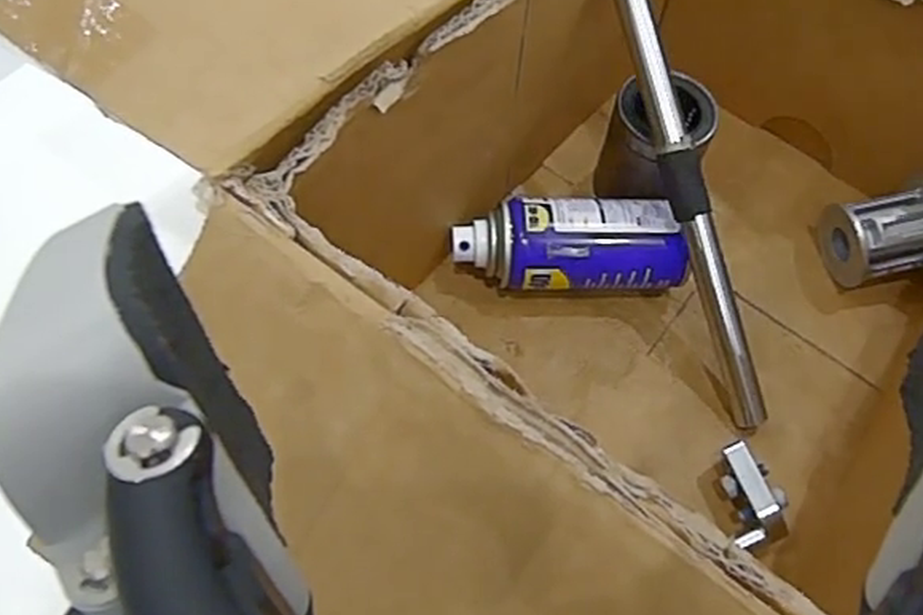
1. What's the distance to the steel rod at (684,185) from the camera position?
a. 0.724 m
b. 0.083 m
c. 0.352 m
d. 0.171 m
c.
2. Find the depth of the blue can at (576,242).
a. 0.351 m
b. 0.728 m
a.
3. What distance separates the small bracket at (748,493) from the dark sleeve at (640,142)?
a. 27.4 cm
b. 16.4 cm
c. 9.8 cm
b.
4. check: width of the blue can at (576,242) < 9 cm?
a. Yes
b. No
a.
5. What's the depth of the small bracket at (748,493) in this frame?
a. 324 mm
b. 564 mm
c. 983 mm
a.
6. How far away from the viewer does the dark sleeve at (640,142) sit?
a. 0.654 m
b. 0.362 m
b.
